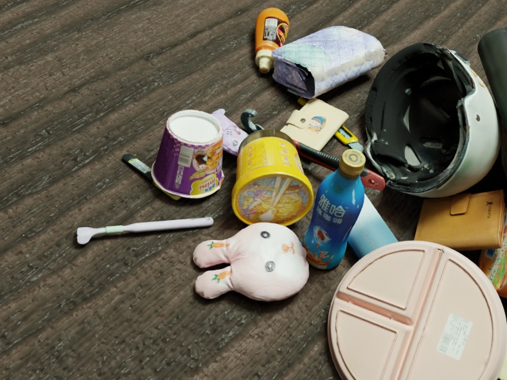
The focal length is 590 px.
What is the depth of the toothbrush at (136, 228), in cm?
85.1
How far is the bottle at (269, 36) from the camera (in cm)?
114.8
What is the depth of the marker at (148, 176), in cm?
91.7
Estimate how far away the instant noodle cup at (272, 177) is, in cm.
89.5
